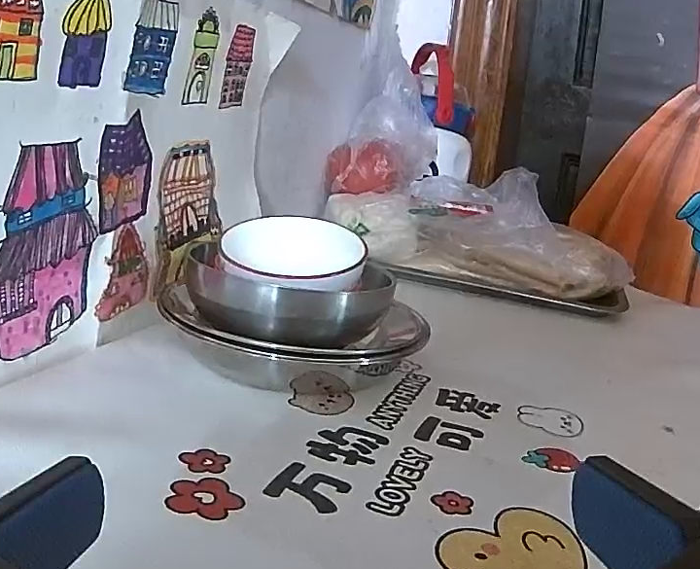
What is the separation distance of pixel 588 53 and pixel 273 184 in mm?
613

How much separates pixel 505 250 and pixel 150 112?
36.8 centimetres

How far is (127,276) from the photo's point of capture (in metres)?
0.427

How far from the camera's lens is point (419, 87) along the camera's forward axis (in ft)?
2.482

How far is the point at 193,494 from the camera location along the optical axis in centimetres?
28.4

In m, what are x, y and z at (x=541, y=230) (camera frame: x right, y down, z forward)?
(0.180, -0.051, 0.670)

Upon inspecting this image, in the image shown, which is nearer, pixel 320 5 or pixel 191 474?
pixel 191 474

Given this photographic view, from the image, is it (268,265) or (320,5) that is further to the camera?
(320,5)

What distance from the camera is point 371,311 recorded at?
1.344 feet

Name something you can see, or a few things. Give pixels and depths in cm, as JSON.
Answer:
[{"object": "white bowl", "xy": [293, 251], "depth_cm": 43.3}, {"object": "metal tray", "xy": [524, 290], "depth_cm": 65.6}, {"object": "steel bowl", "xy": [290, 305], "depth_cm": 38.7}, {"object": "steel plate", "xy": [296, 352], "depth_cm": 37.1}]

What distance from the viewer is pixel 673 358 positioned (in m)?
0.557

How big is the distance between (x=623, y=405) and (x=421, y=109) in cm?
41.0

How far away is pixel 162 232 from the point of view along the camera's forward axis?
18.10 inches

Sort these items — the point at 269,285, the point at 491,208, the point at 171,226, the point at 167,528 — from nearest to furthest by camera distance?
the point at 167,528, the point at 269,285, the point at 171,226, the point at 491,208

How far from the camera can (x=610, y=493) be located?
12.2 cm

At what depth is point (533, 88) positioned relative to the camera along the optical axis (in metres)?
1.034

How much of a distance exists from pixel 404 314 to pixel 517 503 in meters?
0.181

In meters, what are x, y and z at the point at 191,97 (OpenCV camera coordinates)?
(-0.106, -0.125, 0.469)
